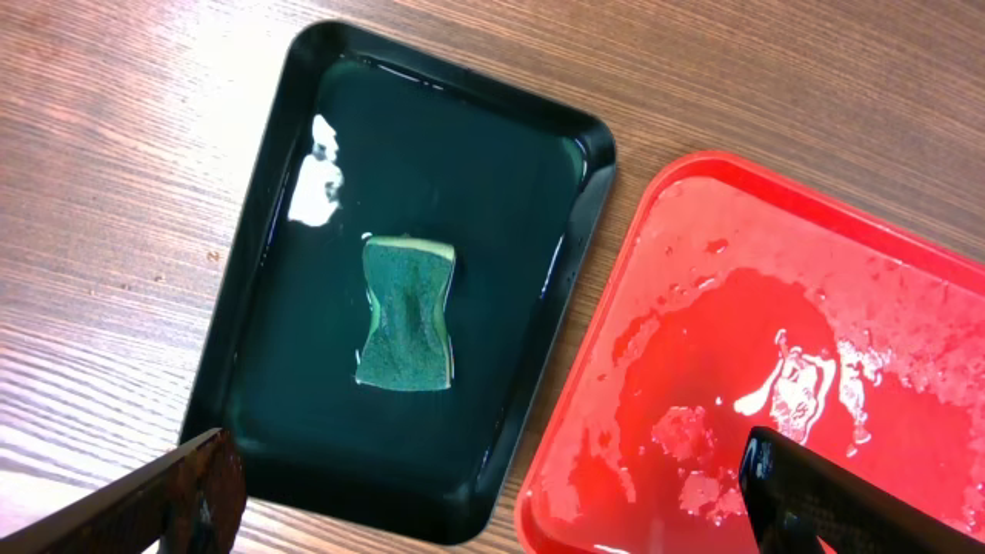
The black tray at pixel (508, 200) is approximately 196 millimetres in width.
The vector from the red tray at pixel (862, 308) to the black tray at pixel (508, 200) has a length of 262 millimetres.
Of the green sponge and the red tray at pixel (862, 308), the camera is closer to the green sponge.
